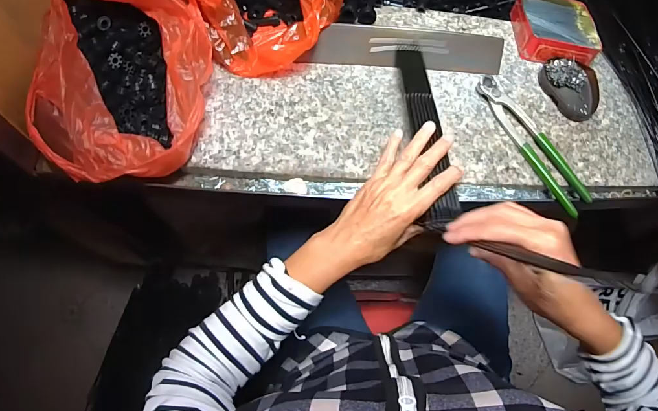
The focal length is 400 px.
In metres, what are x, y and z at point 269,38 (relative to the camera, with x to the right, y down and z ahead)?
(-0.079, -0.208, 0.468)

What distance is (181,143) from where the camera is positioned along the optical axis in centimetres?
38.7

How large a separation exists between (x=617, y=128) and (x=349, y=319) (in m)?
0.48

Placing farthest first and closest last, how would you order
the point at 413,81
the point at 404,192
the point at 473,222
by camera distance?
the point at 413,81 > the point at 404,192 > the point at 473,222

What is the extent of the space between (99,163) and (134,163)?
4.4cm

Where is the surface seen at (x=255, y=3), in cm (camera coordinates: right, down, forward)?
(-10.4, -26.0, 47.0)

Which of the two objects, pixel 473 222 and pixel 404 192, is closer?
pixel 473 222

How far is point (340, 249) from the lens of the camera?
1.227 ft

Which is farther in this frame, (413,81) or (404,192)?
(413,81)

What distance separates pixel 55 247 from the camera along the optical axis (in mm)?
1030

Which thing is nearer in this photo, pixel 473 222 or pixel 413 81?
pixel 473 222

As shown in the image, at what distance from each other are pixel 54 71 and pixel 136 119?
4.73 inches

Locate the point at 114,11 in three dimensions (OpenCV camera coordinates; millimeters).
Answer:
(-293, -238, 424)

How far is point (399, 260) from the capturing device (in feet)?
3.54

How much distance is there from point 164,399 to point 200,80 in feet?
1.06

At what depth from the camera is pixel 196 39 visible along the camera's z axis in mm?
396

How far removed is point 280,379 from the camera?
1.676ft

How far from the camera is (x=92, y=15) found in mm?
419

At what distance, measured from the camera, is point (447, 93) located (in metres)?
0.45

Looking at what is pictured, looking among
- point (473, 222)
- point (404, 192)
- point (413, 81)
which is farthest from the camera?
point (413, 81)

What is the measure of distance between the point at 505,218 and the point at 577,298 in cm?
8.9

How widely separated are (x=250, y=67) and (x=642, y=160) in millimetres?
544

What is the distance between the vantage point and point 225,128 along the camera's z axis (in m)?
0.44
